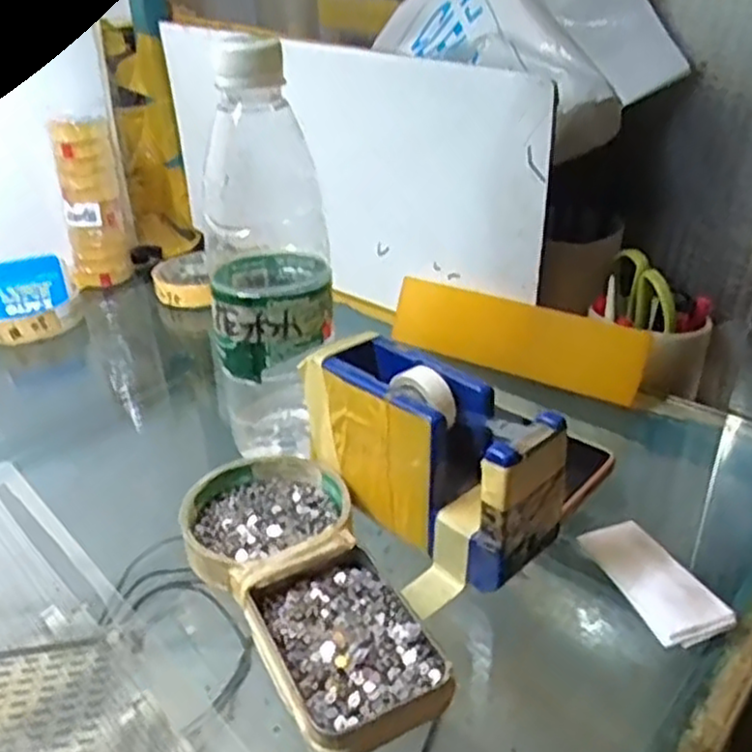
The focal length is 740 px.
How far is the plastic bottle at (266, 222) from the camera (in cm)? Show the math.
Endpoints: (248, 37), (285, 454)
True size ≈ 22.1 cm
Size in the image = √((285 − 248)² + (454 − 37)²) = 419 px
Distance from the camera = focal length × true size / size in the image = 740 × 22.1 / 419 = 39.0 cm
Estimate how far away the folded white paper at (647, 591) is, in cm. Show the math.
Endpoints: (590, 531), (709, 638)
True size ≈ 7.4 cm
Size in the image = √((709 − 590)² + (638 − 531)²) = 160 px
Distance from the camera = focal length × true size / size in the image = 740 × 7.4 / 160 = 34.2 cm
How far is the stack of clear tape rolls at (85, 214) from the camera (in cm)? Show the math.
Endpoints: (78, 118), (108, 287)
True size ≈ 15.5 cm
Size in the image = √((108 − 78)² + (287 − 118)²) = 172 px
Distance from the camera = focal length × true size / size in the image = 740 × 15.5 / 172 = 66.7 cm
